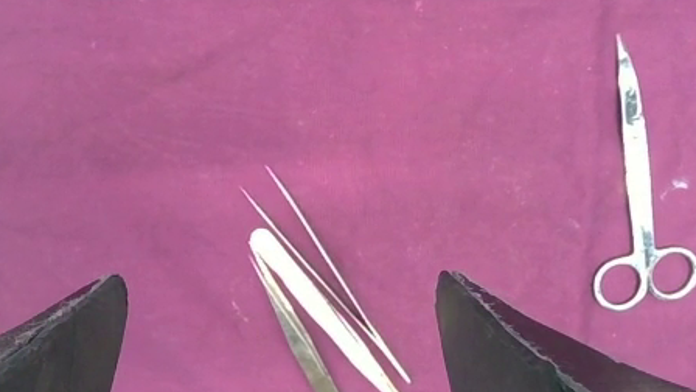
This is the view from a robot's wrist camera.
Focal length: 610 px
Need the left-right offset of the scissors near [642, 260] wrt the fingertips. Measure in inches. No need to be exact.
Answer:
right: 7 inches
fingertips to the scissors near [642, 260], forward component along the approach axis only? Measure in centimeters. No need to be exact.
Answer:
9 centimeters
